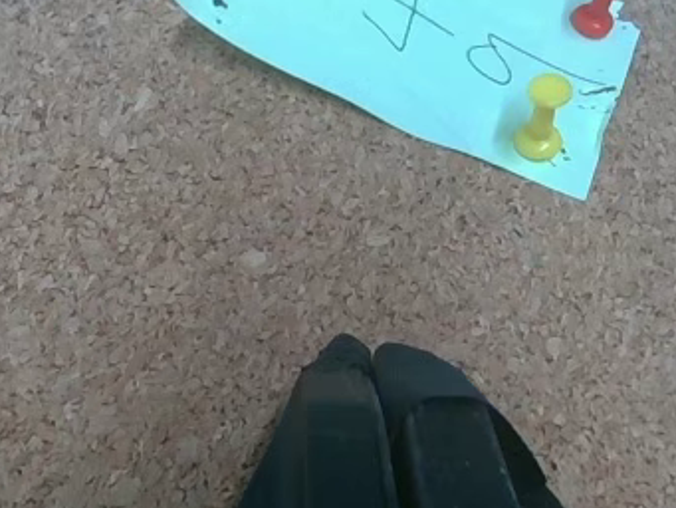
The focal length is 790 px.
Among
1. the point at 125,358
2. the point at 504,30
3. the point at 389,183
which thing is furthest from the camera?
the point at 504,30

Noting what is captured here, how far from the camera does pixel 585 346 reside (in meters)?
0.110

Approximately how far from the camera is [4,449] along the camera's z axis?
0.304 ft

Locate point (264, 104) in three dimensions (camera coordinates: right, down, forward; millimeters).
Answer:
(-12, -24, 129)

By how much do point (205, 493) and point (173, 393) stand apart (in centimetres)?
1.4

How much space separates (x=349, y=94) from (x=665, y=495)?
0.077m

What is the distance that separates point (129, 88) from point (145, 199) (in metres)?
0.023

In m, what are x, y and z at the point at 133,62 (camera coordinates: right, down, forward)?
(-0.034, -0.032, 0.131)

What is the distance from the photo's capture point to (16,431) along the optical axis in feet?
0.308

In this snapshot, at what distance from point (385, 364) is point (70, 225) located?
0.051 metres

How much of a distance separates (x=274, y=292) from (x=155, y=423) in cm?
2.5

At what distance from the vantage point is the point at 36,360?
3.92 inches

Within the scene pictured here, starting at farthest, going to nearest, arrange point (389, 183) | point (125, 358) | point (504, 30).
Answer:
1. point (504, 30)
2. point (389, 183)
3. point (125, 358)

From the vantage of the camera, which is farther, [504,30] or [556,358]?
[504,30]

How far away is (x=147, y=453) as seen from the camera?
0.094m

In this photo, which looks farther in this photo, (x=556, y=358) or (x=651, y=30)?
(x=651, y=30)

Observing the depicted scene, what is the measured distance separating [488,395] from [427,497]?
0.136 feet

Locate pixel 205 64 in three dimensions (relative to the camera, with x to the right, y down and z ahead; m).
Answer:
(-0.022, -0.032, 0.133)

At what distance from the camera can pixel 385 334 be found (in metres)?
0.108

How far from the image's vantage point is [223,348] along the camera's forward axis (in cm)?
10.4

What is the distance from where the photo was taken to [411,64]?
13.7 cm

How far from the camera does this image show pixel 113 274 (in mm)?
108

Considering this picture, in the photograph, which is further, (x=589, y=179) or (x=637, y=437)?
(x=589, y=179)
